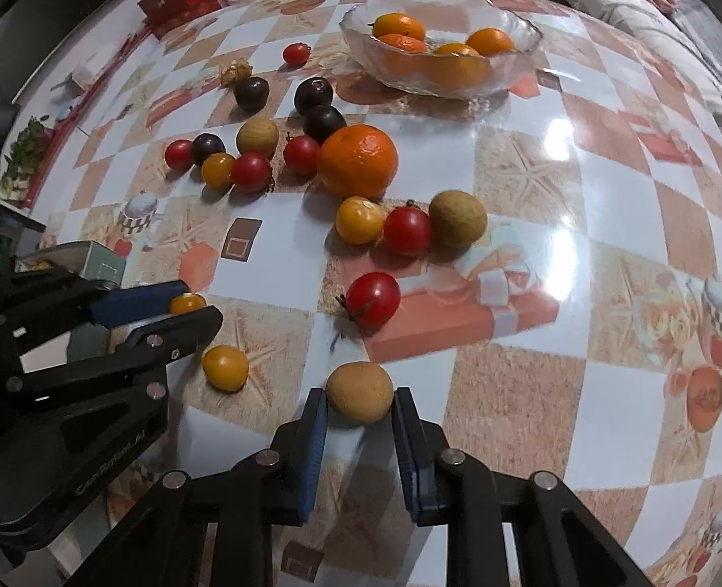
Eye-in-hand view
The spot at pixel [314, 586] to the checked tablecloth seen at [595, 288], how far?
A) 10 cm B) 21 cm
B
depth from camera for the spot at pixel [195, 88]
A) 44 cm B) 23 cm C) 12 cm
B
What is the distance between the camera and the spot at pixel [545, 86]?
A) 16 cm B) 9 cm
A
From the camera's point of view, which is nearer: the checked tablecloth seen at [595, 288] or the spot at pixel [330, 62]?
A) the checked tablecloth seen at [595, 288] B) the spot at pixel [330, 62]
A
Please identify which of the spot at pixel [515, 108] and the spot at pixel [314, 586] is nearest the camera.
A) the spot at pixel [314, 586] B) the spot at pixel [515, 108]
A
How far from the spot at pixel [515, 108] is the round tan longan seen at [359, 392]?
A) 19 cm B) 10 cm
A
